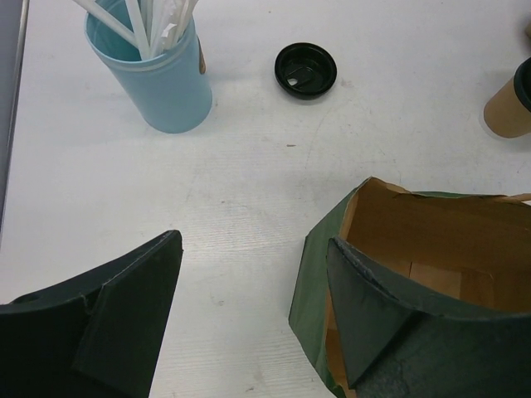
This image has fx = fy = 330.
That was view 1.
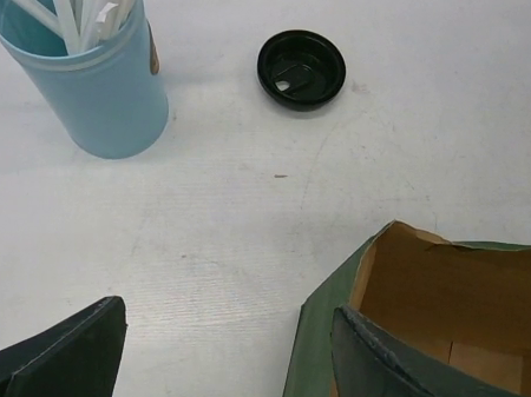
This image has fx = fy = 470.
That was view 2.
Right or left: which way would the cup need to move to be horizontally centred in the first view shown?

Right.

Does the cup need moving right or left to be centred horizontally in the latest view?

Right.

